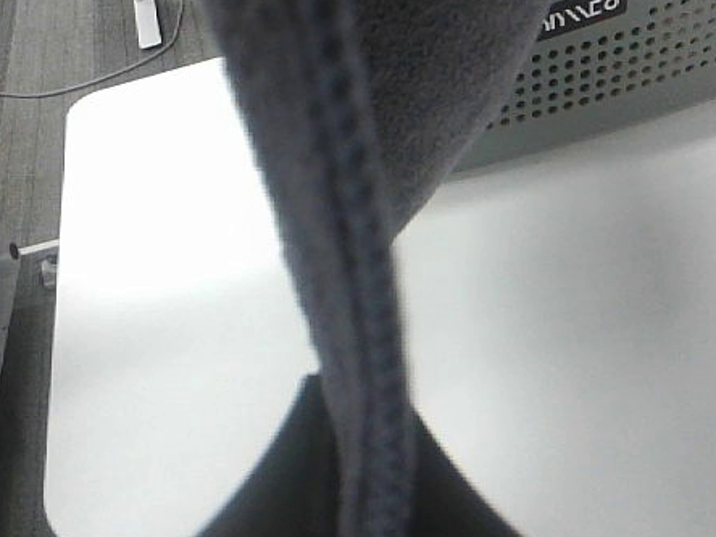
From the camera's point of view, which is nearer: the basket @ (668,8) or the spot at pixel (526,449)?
The spot at pixel (526,449)
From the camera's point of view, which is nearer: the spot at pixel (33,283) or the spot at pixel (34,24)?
The spot at pixel (33,283)
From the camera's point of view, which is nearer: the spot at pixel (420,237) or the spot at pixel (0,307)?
The spot at pixel (420,237)
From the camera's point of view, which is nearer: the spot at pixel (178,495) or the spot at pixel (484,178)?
The spot at pixel (178,495)
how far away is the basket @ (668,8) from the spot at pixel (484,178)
Approx. 13 centimetres
